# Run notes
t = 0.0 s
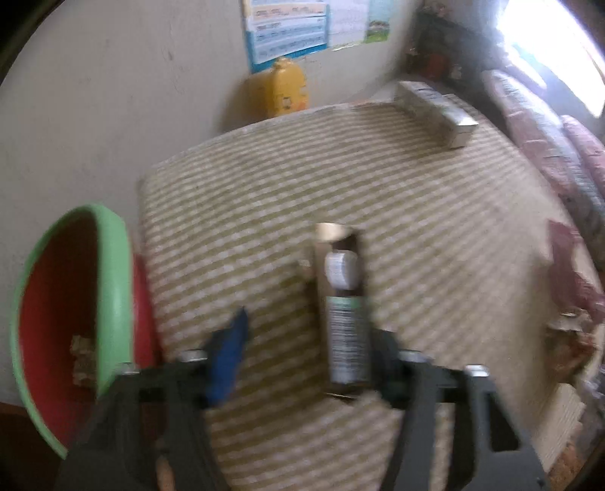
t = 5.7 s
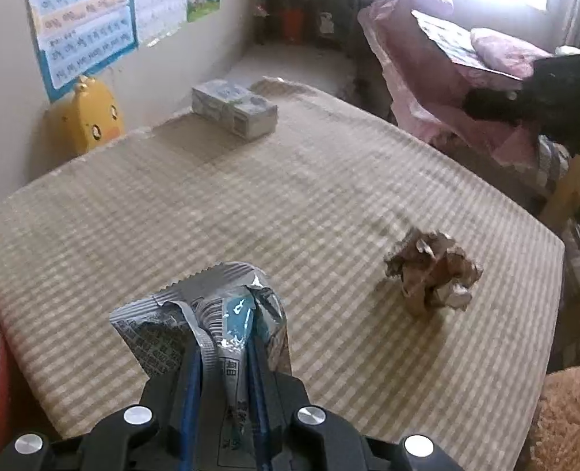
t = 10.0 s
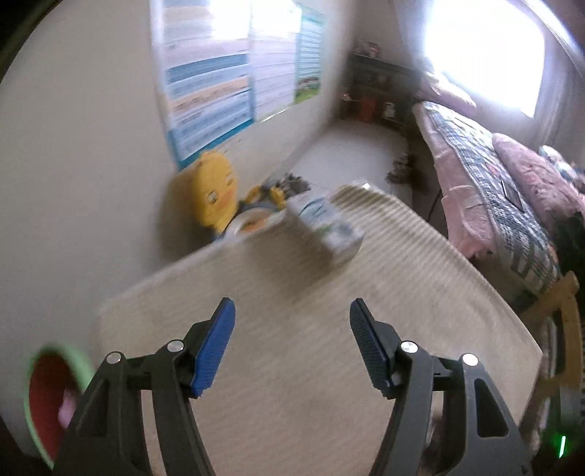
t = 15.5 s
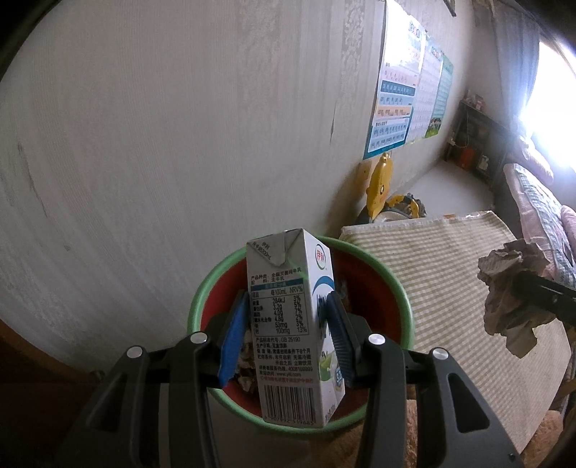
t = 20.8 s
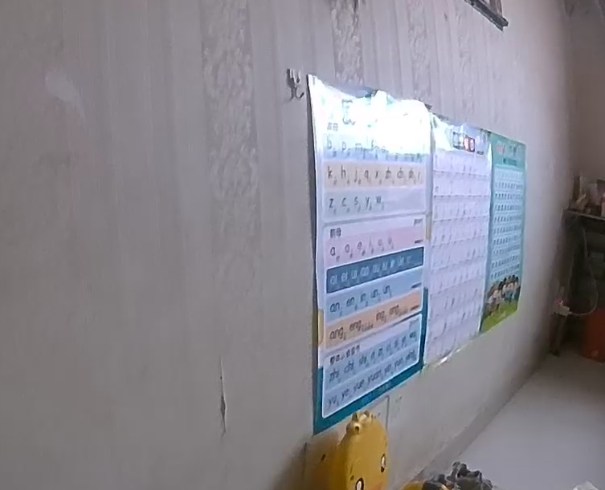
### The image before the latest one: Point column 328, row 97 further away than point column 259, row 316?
Yes.

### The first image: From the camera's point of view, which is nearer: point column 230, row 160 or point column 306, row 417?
Point column 306, row 417.

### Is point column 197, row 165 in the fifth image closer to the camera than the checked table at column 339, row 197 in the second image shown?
No.

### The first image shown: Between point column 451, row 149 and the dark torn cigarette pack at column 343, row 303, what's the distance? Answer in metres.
Approximately 0.249 m.

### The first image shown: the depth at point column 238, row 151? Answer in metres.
Approximately 0.202 m.

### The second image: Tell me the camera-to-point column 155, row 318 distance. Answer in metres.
Approximately 0.127 m.

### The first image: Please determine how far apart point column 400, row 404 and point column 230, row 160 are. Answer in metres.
Approximately 0.217 m.

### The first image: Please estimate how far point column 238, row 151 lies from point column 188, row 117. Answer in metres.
Approximately 0.310 m.

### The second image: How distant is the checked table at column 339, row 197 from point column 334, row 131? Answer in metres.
Approximately 0.143 m.

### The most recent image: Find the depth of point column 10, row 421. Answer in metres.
Approximately 0.407 m.

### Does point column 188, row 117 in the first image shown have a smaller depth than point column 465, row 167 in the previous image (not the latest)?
Yes.

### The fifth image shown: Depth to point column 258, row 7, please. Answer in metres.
Approximately 0.631 m.

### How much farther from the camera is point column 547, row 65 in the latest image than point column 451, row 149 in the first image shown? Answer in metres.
1.647 m.

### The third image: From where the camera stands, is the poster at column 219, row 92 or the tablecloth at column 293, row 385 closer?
The tablecloth.

